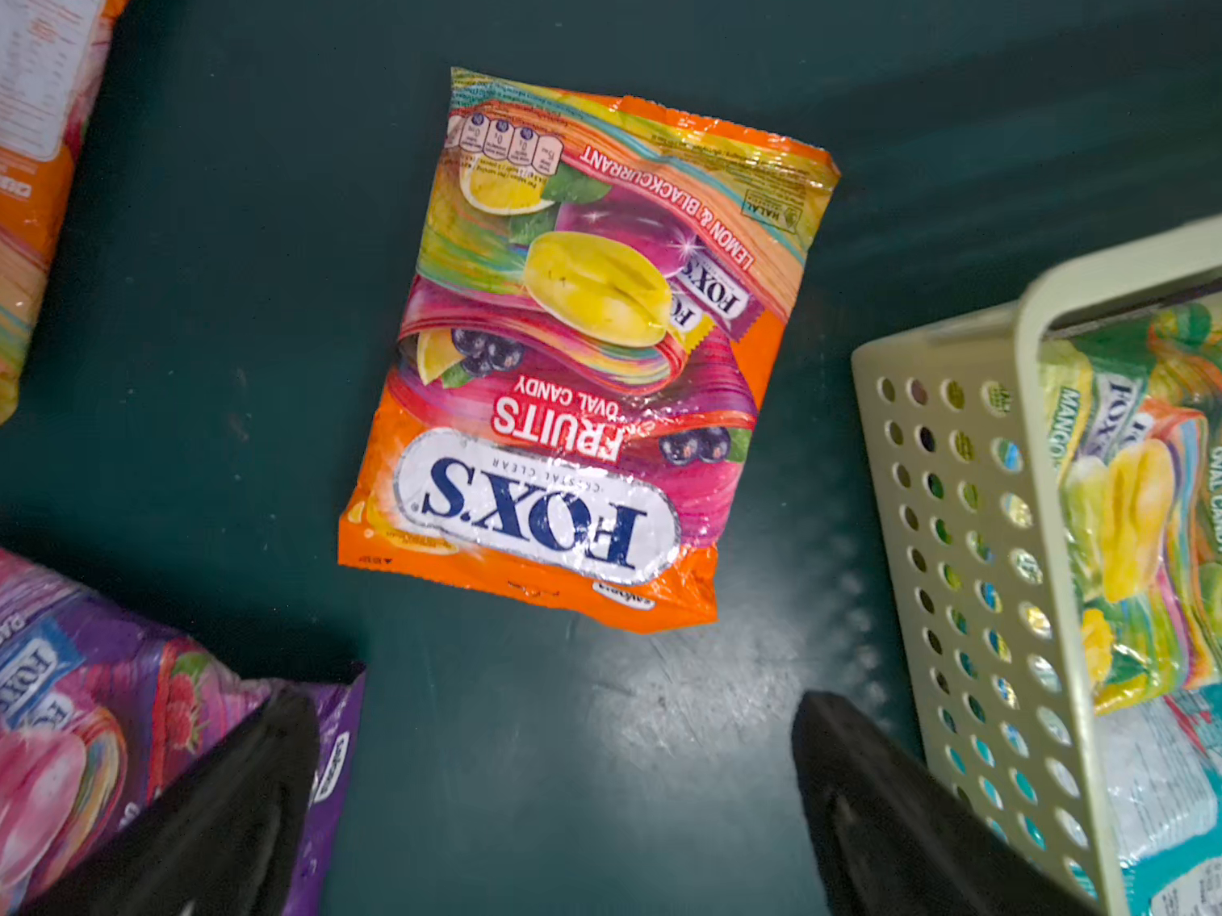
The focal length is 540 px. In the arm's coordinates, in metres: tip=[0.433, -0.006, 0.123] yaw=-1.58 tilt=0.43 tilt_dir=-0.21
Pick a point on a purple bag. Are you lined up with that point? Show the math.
Purple bag: pixel (61, 702)
Going straight down, the gripper lands at: (533, 559)
Offset right in the picture ≈ -0.150 m
Offset up in the picture ≈ -0.037 m
Picture right, in the arm's axes = (cos(yaw), sin(yaw)) = (cos(-1.58), sin(-1.58)) = (-0.009, -1.000)
Picture up, in the arm's axes = (-sin(yaw), cos(yaw)) = (1.000, -0.009)
Move = offset right · picture right + offset up · picture up = -0.150 · (-0.009, -1.000) + (-0.037) · (1.000, -0.009) = (-0.036, 0.150) m
Target = tip + move = (0.433, -0.006) + (-0.036, 0.150) = (0.397, 0.144) m
Length of the move = √((-0.036)² + 0.150²) = 0.154 m
Lined up (within 0.02 m)? 0.154 ≥ 0.02, so no
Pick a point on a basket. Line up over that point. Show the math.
Basket: pixel (949, 393)
Going straight down, the gripper lands at: (533, 559)
Offset right in the picture ≈ 0.123 m
Offset up in the picture ≈ 0.053 m
Picture right, in the arm's axes = (cos(yaw), sin(yaw)) = (cos(-1.58), sin(-1.58)) = (-0.009, -1.000)
Picture up, in the arm's axes = (-sin(yaw), cos(yaw)) = (1.000, -0.009)
Move = offset right · picture right + offset up · picture up = 0.123 · (-0.009, -1.000) + 0.053 · (1.000, -0.009) = (0.052, -0.123) m
Target = tip + move = (0.433, -0.006) + (0.052, -0.123) = (0.485, -0.129) m
Length of the move = √(0.052² + (-0.123)²) = 0.134 m
Lined up already (within 0.02 m)? 0.134 ≥ 0.02, so no
